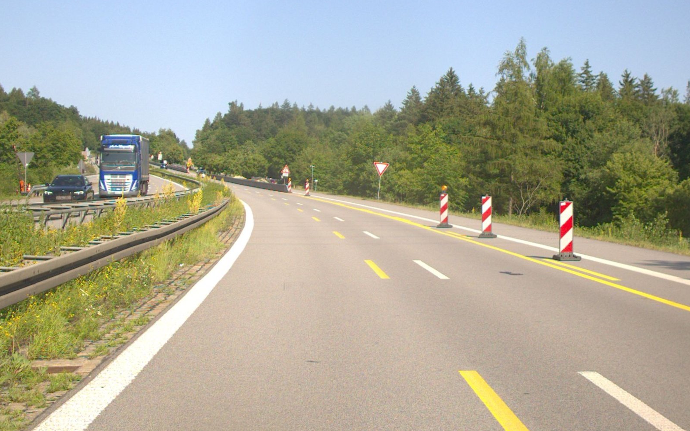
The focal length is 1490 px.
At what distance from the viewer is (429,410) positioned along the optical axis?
10.2m

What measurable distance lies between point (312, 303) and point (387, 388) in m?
7.85

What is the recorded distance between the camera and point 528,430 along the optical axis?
31.1 feet

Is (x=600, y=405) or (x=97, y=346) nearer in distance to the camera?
(x=600, y=405)

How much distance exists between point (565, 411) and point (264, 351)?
14.6ft

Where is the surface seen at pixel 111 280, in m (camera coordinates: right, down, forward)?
(-2.81, 0.77, 17.83)

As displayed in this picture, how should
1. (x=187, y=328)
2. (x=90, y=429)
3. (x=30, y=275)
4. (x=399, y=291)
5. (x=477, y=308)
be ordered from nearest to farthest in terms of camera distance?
(x=90, y=429) < (x=30, y=275) < (x=187, y=328) < (x=477, y=308) < (x=399, y=291)

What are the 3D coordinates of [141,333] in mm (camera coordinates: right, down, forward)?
(-2101, 1216, 15320)

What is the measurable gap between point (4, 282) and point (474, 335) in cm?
496

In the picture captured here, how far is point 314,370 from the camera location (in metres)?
12.3

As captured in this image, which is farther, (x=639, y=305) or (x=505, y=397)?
(x=639, y=305)

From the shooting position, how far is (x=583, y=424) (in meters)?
9.61

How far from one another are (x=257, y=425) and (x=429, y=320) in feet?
25.3

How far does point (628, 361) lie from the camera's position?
42.9 feet

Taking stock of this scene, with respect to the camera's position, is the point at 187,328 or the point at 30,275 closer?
the point at 30,275

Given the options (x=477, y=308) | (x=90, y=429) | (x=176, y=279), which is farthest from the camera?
(x=176, y=279)

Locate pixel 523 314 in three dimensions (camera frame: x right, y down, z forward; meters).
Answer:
(2.13, 1.18, 17.75)

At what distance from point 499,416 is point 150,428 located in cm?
232

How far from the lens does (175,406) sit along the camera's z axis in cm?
1040

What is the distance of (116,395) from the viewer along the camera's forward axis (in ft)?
36.1

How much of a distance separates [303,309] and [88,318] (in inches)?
151

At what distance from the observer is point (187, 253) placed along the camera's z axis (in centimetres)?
2737

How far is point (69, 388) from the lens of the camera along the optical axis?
1120 centimetres
